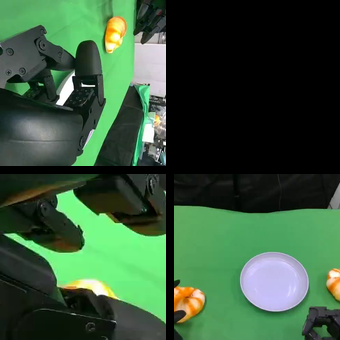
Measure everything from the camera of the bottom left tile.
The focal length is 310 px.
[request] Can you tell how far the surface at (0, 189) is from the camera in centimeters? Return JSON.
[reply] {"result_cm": 6.6}
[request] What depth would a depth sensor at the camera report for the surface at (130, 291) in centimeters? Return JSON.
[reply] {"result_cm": 29.0}
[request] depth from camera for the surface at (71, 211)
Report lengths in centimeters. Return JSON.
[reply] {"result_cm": 42.0}
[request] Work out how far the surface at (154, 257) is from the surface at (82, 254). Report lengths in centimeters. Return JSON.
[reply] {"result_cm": 8.8}
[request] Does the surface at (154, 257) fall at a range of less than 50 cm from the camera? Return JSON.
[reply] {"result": true}
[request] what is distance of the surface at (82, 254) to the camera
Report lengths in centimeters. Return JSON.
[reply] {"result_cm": 33.0}
